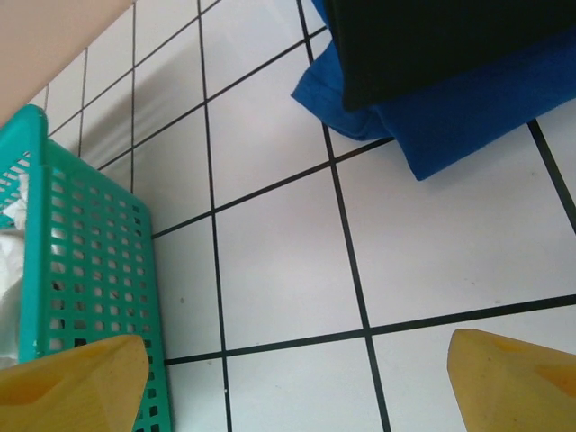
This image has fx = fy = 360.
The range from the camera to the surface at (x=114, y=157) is 360 millimeters.
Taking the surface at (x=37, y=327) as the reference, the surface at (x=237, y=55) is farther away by 126 millimeters.
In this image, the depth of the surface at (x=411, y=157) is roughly 170 millimeters.
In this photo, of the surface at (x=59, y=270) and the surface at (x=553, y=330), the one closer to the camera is the surface at (x=553, y=330).
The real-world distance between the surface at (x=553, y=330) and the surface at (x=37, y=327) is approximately 224 millimeters.
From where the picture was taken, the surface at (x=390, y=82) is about 162 millimeters away.
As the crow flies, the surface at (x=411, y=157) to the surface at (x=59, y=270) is 194 millimeters.
